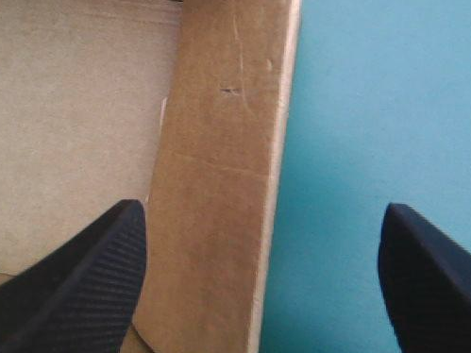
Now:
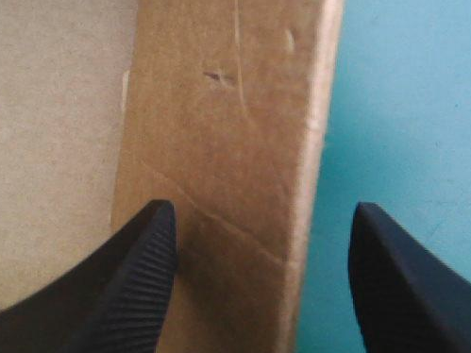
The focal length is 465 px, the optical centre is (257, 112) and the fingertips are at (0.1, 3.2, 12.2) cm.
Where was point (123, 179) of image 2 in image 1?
[160, 169]
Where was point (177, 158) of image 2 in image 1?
[202, 143]
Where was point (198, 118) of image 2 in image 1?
[217, 116]
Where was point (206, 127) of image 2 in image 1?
[222, 120]
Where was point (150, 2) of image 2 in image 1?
[185, 53]
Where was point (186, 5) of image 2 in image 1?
[210, 53]
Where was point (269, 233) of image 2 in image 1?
[259, 164]
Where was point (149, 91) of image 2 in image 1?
[182, 107]
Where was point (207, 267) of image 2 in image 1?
[222, 198]
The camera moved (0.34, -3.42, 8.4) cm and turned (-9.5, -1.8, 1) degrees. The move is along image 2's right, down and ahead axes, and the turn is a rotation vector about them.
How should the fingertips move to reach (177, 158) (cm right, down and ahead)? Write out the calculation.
Match in image 1: (202, 143)
Lens distortion: small
Without the rotation = (202, 143) rotated by (9.5, 1.8, -1) degrees = (217, 67)
Disparity in y = 67 - 158 = -91 px
Pixels from centre = 67 - 112 = -45 px
Depth = (focal length * move down - pixels from centre * move ahead) / disparity = (465 * (-3.42) - (-45) * 8.4) / (-91) = (-1590.3 - (-378)) / (-91) = -1212.3 / (-91) = 13.3 cm
Right of the camera = (x - centre x) * depth / focal length = (177 - 257) * 13.3 / 465 = -2.3 cm
Down from the camera = (y - centre y) * depth / focal length = (158 - 112) * 13.3 / 465 = 1.3 cm
From the fingertips = (right, down, depth) - fingertips = (-2.3, 1.3, 13.3) - (0.1, 3.2, 12.2) = (-2.4, -1.9, 1.1) cm
If I closed now, would that point be between the fingertips? no
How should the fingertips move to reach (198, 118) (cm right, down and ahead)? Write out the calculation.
Match in image 1: (217, 116)
Lens distortion: small
Without the rotation = (217, 116) rotated by (9.5, 1.8, -1) degrees = (231, 39)
Disparity in y = 39 - 118 = -79 px
Pixels from centre = 39 - 112 = -73 px
Depth = (focal length * move down - pixels from centre * move ahead) / disparity = (465 * (-3.42) - (-73) * 8.4) / (-79) = (-1590.3 - (-613.2)) / (-79) = -977.1 / (-79) = 12.4 cm
Right of the camera = (x - centre x) * depth / focal length = (198 - 257) * 12.4 / 465 = -1.6 cm
Down from the camera = (y - centre y) * depth / focal length = (118 - 112) * 12.4 / 465 = 0.2 cm
From the fingertips = (right, down, depth) - fingertips = (-1.6, 0.2, 12.4) - (0.1, 3.2, 12.2) = (-1.7, -3.0, 0.2) cm
If I closed now, would that point be between the fingertips? no
